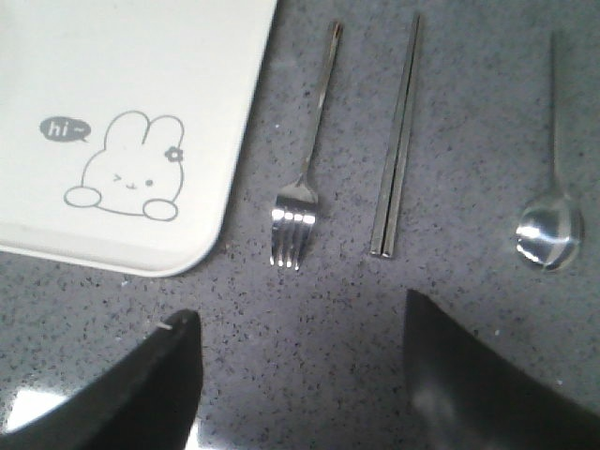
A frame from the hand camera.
Forward distance along the gripper's pointing direction, fingertips to the spoon at (550, 224)? Measure in cm.
Answer: 15.9
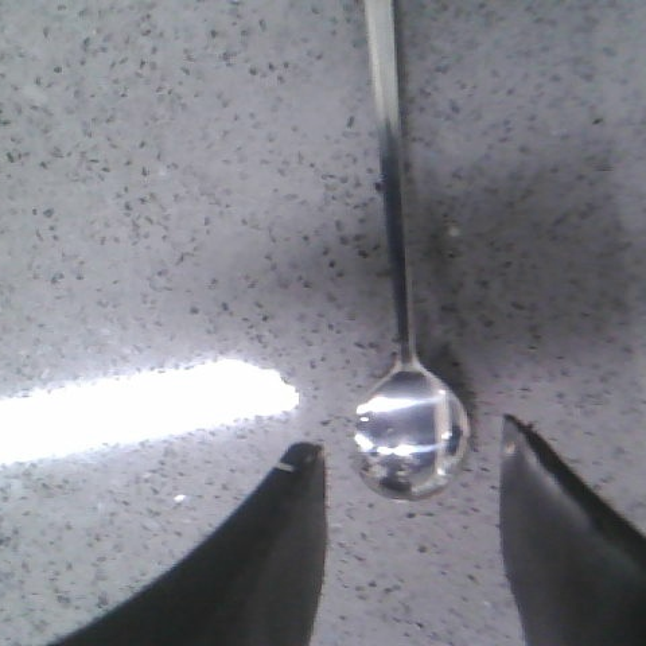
Forward distance along the gripper's pointing direction, fingertips to the spoon at (413, 423)? Measure in cm.
Answer: 8.7
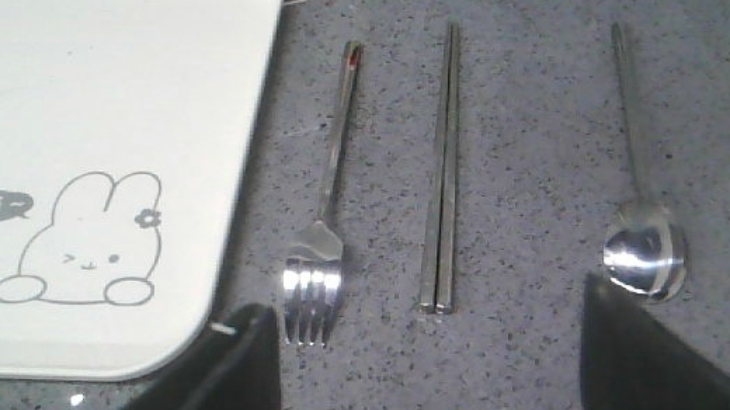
Forward distance along the gripper's pointing direction, fingertips to the spoon at (645, 250)? Measure in cm.
Answer: 18.5
